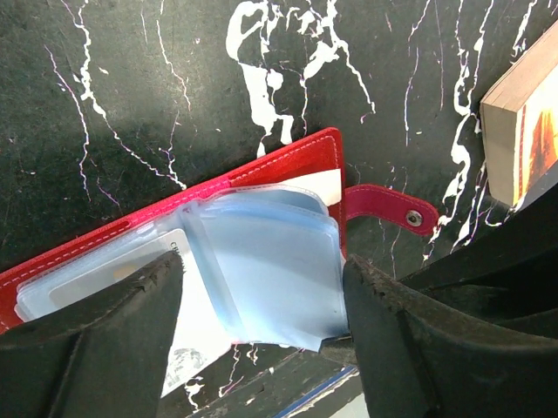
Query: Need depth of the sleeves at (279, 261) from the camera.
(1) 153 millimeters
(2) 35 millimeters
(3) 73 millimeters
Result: (1) 153 millimeters
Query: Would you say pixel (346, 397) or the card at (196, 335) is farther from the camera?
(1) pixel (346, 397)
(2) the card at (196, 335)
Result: (1) pixel (346, 397)
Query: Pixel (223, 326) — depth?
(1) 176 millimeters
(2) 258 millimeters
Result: (1) 176 millimeters
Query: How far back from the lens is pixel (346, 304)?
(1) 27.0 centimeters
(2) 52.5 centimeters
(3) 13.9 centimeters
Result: (3) 13.9 centimeters
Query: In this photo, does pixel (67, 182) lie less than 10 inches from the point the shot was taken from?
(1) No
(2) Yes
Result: (2) Yes
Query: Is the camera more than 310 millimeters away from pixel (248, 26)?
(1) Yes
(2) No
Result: (2) No
